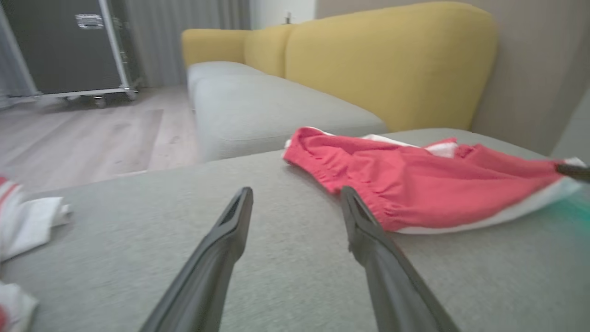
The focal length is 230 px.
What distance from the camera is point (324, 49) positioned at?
3.485ft

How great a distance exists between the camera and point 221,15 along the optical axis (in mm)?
2868

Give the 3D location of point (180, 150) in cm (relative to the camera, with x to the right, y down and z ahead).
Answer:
(-63.5, -14.6, 124.2)

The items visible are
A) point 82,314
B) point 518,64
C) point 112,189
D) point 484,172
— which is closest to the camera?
point 82,314

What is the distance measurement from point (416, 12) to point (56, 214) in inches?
35.59

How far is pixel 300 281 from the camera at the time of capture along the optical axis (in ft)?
0.55

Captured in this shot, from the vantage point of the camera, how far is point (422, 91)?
662 mm

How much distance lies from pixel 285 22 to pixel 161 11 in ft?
5.57

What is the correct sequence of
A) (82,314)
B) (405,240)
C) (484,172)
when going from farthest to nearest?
(484,172)
(405,240)
(82,314)

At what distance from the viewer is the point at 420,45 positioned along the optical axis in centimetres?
63.2

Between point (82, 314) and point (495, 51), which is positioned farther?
point (495, 51)

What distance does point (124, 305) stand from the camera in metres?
0.15

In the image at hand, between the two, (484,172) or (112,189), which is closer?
(484,172)

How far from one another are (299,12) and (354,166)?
80.35 inches

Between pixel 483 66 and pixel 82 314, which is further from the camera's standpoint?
pixel 483 66

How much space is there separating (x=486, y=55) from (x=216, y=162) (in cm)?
83.4

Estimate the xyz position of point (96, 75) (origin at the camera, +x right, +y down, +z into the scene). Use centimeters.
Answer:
(-167.9, -85.2, 181.9)

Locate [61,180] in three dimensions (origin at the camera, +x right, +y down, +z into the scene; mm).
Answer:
(-1045, 16, 957)

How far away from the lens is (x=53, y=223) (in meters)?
0.20

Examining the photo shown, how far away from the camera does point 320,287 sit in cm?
16.4

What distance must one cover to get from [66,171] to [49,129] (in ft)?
2.81

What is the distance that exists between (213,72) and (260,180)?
1.53m

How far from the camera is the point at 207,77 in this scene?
1355 mm
